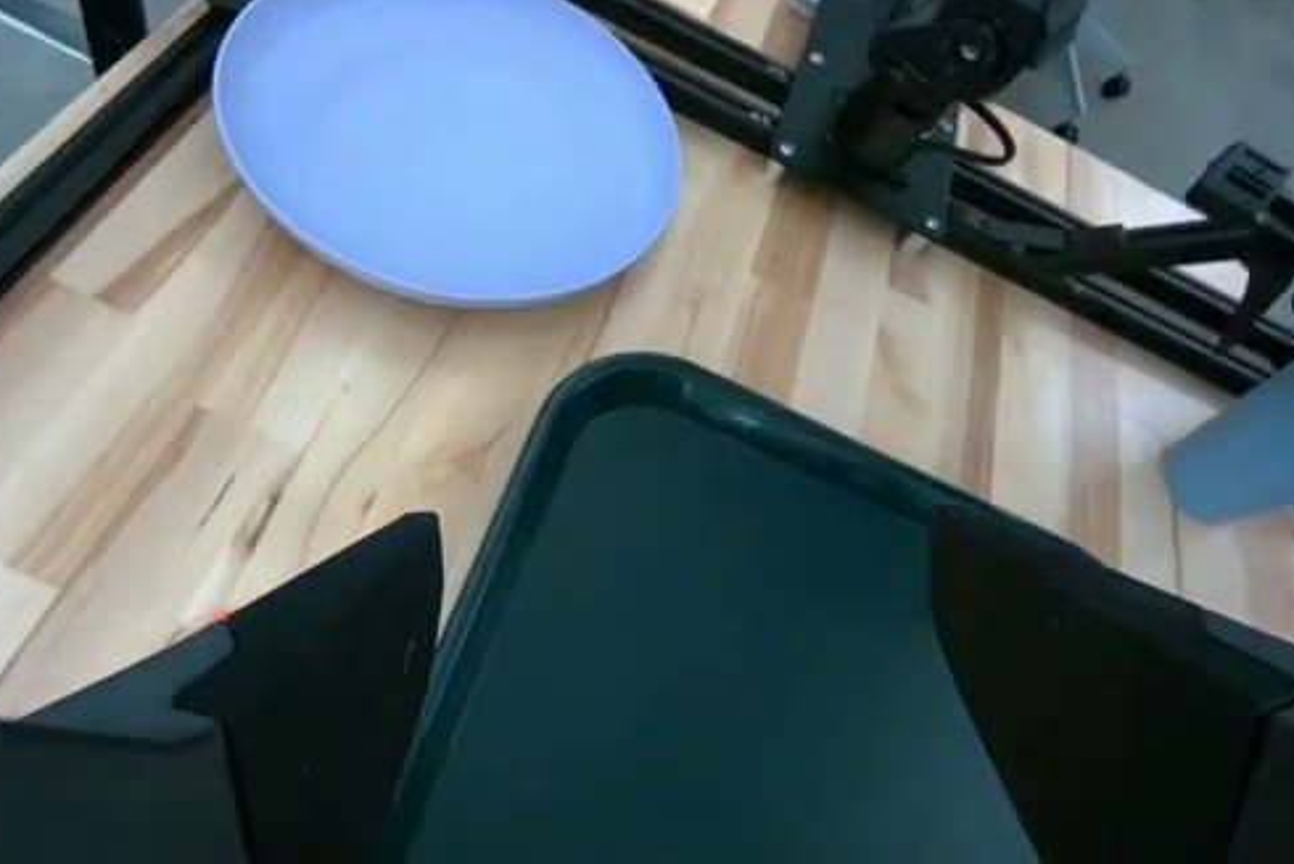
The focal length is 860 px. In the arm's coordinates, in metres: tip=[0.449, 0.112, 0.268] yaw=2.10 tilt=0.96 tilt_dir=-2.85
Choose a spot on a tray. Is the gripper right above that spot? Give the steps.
Tray: pixel (695, 709)
Going straight down, the gripper lands at: (416, 812)
Offset right in the picture ≈ 0.117 m
Offset up in the picture ≈ 0.045 m
Picture right, in the arm's axes = (cos(yaw), sin(yaw)) = (cos(2.10), sin(2.10)) = (-0.505, 0.863)
Picture up, in the arm's axes = (-sin(yaw), cos(yaw)) = (-0.863, -0.505)
Move = offset right × picture right + offset up × picture up = 0.117 × (-0.505, 0.863) + 0.045 × (-0.863, -0.505) = (-0.098, 0.078) m
New position = tip + move = (0.449, 0.112) + (-0.098, 0.078) = (0.351, 0.190) m
Length of the move = √((-0.098)² + 0.078²) = 0.125 m
Lined up (within 0.02 m)? 0.125 ≥ 0.02, so no
